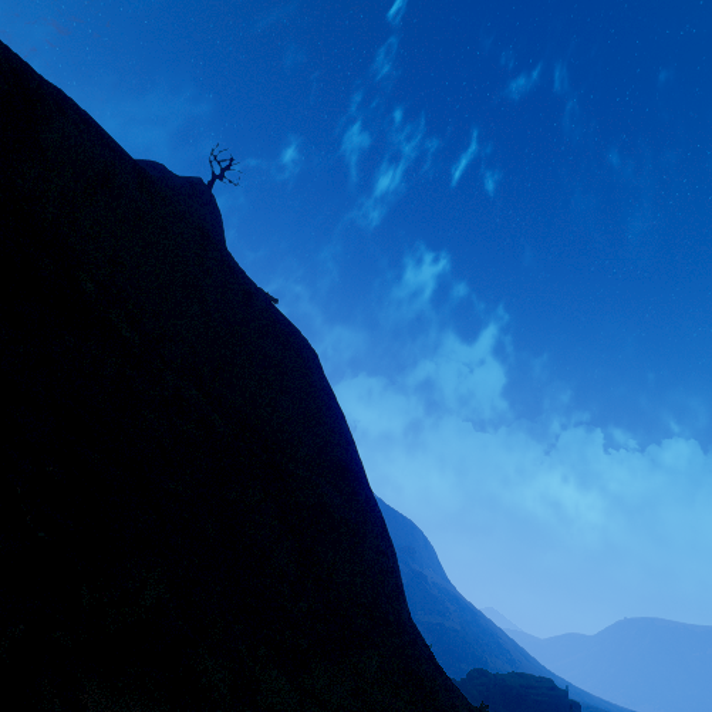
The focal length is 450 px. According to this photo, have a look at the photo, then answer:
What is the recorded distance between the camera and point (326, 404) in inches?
751

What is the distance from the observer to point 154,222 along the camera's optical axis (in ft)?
45.1

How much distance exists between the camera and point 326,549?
41.8 ft

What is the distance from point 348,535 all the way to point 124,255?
10.1 m

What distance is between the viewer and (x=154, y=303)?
13.1 m

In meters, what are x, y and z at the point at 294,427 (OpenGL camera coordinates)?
(-2.19, -2.53, -16.76)

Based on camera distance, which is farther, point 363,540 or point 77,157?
point 363,540

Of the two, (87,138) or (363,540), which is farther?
(363,540)

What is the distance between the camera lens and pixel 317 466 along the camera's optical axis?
16.2 m

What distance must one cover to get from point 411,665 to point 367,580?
7.85 feet

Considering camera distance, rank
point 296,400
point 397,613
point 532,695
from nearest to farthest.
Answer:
point 397,613, point 296,400, point 532,695

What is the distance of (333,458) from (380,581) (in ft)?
15.3

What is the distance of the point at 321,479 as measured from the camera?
605 inches

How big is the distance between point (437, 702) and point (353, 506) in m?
6.35

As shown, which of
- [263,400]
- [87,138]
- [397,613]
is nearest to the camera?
[87,138]

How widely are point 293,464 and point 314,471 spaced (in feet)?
4.00

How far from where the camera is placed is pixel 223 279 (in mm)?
17319

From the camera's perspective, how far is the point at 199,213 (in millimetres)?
25024

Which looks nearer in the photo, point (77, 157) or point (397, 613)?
point (77, 157)

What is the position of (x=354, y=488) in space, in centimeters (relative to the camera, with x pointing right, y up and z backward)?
(-4, -471, -1672)

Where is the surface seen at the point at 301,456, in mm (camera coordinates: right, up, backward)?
(-1840, -3429, -16025)

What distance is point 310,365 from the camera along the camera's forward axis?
1940cm

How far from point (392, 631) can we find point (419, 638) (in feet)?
8.01
